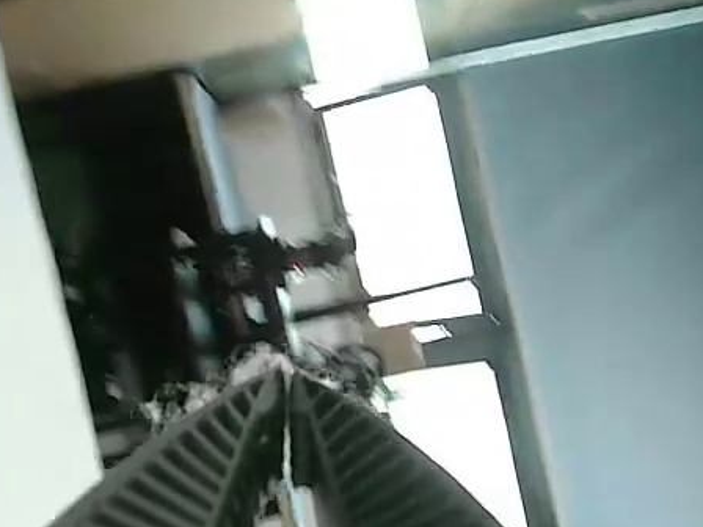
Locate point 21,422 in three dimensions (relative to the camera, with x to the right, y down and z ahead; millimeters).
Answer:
(-174, 84, 372)

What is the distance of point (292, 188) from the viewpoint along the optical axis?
211.6cm

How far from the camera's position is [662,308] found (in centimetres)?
185.1

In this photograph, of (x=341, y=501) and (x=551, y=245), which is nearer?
(x=341, y=501)

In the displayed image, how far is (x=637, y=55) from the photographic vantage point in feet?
5.942

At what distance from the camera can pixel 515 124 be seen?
5.998ft

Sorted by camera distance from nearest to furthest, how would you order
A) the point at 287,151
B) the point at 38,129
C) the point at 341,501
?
the point at 341,501
the point at 38,129
the point at 287,151

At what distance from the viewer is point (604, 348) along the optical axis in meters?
1.861

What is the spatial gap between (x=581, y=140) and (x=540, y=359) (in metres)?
0.577

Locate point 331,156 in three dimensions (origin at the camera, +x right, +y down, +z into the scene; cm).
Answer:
(-5.8, -32.0, 209.4)

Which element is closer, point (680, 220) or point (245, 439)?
point (245, 439)

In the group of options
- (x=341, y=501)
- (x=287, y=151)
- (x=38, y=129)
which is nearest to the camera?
(x=341, y=501)

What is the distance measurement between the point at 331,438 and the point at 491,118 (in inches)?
70.87

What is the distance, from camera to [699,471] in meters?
1.886

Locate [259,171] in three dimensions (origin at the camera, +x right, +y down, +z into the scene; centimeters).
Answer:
(-27.6, -27.6, 210.8)

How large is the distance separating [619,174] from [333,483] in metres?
1.873

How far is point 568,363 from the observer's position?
6.140 ft

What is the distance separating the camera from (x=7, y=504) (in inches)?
13.09

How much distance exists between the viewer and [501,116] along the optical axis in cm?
182.6

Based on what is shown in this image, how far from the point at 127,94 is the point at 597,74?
45.49 inches

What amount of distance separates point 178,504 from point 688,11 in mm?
2026
